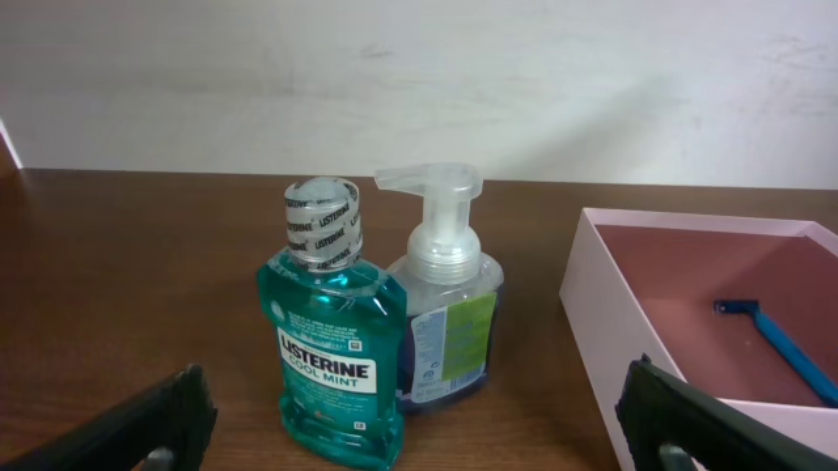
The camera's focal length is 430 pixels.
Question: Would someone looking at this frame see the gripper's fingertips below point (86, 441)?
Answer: No.

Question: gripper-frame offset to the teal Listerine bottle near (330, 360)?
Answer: It's 4.2 centimetres left, 7.0 centimetres down and 8.4 centimetres forward in the gripper's frame.

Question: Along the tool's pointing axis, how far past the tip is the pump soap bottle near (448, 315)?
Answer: Approximately 12.4 centimetres.

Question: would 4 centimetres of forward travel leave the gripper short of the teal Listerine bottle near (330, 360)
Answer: Yes.

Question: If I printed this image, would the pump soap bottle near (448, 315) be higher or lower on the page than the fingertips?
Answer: The pump soap bottle near (448, 315) is higher in the image.

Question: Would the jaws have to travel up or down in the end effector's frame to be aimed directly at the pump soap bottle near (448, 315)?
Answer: In the gripper's own frame, pointing straight at the pump soap bottle near (448, 315) requires the gripper to move down.

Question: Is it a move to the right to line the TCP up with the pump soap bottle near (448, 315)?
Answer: Yes.

